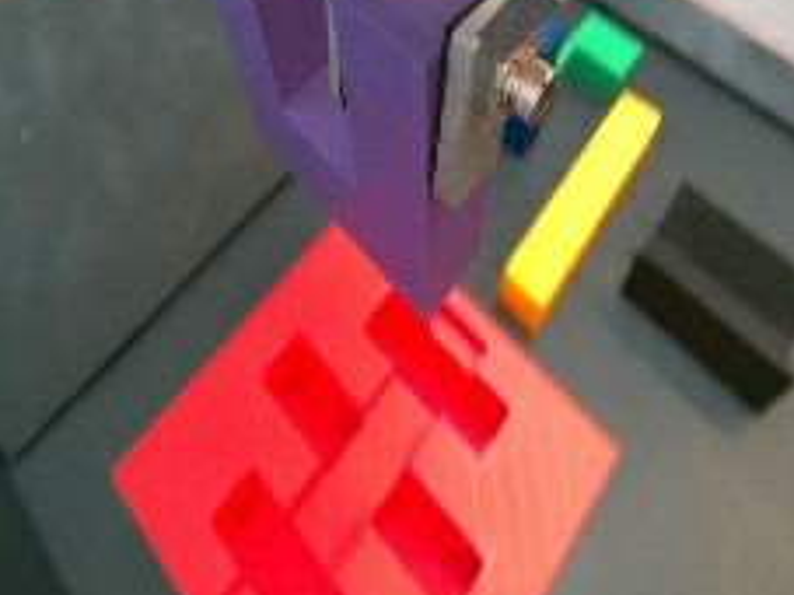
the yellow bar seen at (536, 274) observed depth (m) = 0.422
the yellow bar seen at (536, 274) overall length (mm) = 201
